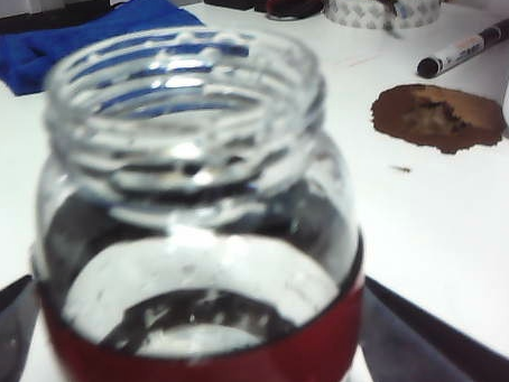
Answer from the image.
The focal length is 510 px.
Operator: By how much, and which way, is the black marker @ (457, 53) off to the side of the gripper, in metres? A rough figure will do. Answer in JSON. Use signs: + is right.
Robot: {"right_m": 0.22}
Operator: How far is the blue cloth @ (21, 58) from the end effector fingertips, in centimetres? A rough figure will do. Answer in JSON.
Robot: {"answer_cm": 40}
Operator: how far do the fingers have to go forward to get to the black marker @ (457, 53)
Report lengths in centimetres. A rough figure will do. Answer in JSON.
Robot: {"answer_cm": 34}
